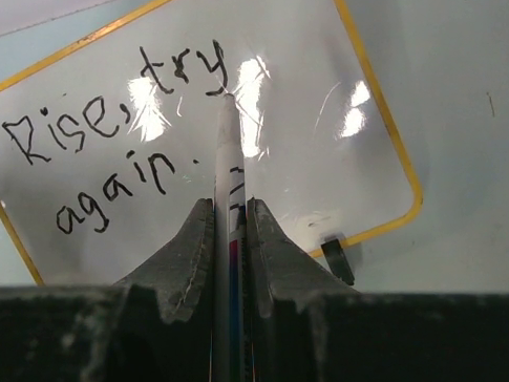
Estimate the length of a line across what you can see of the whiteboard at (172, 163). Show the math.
True size ~ 29.7 cm
Endpoints: (15, 242), (370, 65)
Size in pixels = sqrt((370 - 15)**2 + (242 - 65)**2) = 397 px
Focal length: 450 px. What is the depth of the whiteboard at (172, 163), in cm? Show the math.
Depth = focal length * true size / size in pixels = 450 * 29.7 / 397 = 33.7 cm
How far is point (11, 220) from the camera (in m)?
0.35
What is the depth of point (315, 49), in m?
0.29
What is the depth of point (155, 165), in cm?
32.7
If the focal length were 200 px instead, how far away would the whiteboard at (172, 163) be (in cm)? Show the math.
Depth = focal length * true size / size in pixels = 200 * 29.7 / 397 = 15.0 cm
